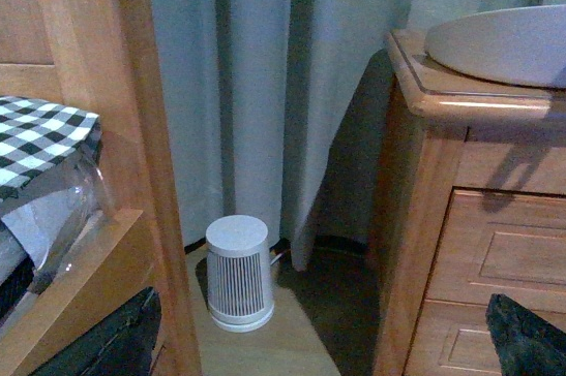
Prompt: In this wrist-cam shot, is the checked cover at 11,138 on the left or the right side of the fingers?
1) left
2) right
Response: 1

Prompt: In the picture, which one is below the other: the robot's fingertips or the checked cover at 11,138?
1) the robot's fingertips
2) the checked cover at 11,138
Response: 1

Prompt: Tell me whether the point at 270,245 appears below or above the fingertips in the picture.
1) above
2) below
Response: 1

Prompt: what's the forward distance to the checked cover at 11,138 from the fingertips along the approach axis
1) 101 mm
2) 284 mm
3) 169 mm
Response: 3

